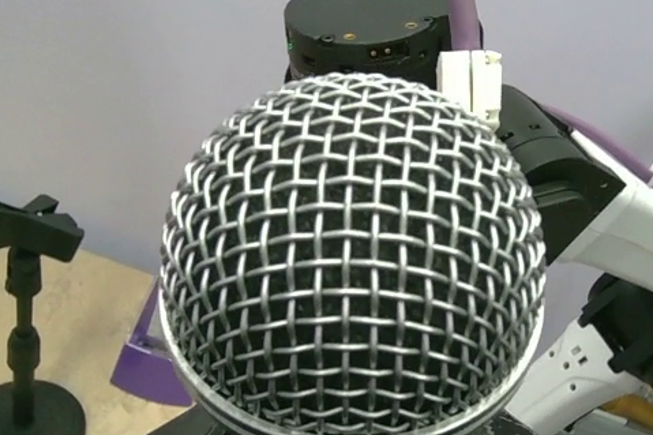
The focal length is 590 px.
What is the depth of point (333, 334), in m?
0.07
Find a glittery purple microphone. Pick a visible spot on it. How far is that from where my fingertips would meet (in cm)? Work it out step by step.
Where the fingertips would meet: at (357, 371), depth ~ 14.8 cm
Glittery purple microphone: at (353, 266), depth ~ 6.9 cm
Ahead = object depth - fingertip depth = 6.9 - 14.8 = -7.9 cm
Right of the fingertips ~ 0.4 cm
Down from the fingertips ~ -2.5 cm
Total distance = sqrt(ahead**2 + right**2 + down**2) = sqrt((-7.9)**2 + 0.4**2 + (-2.5)**2) = 8.3 cm
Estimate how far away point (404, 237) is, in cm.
7.0
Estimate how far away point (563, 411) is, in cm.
48.3
